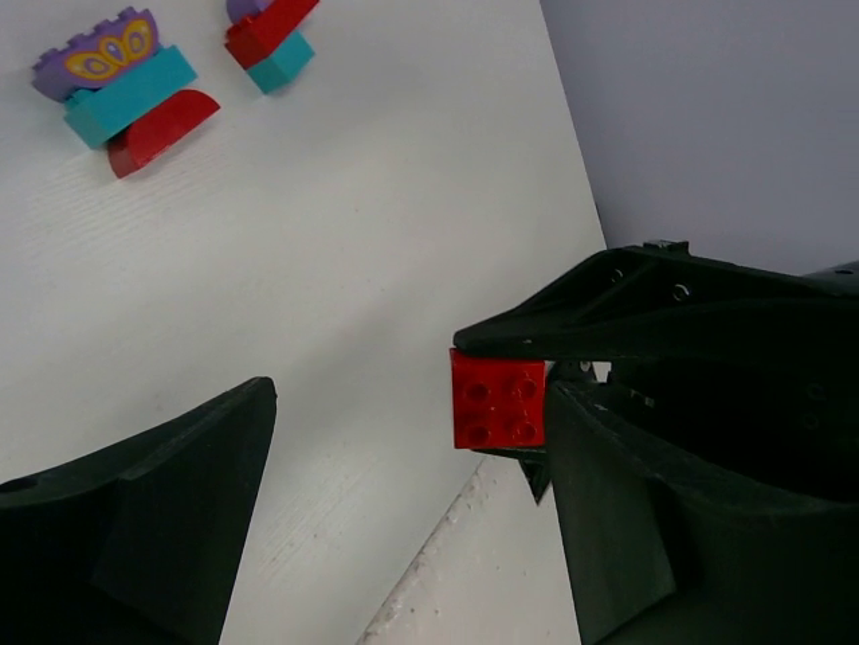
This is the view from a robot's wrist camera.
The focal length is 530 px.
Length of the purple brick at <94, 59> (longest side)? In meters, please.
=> Roughly 0.067 meters
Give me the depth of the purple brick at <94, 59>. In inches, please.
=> Roughly 9.9 inches
